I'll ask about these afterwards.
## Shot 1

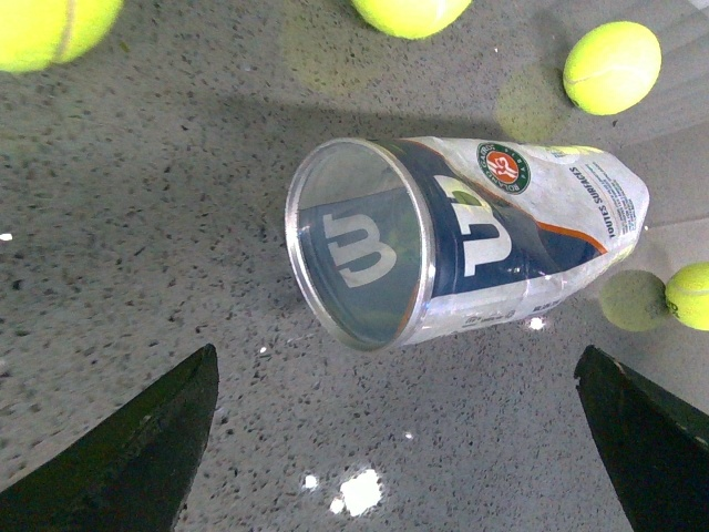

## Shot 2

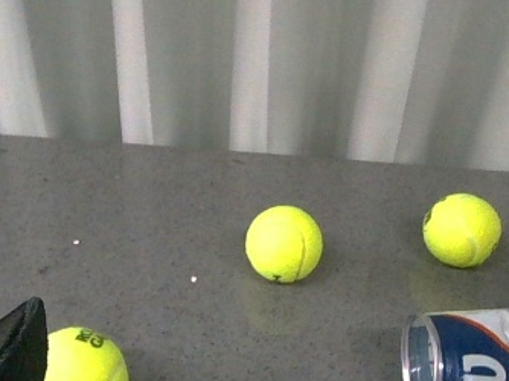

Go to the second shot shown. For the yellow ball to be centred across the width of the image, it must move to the right.
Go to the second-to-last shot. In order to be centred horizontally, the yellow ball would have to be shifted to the left.
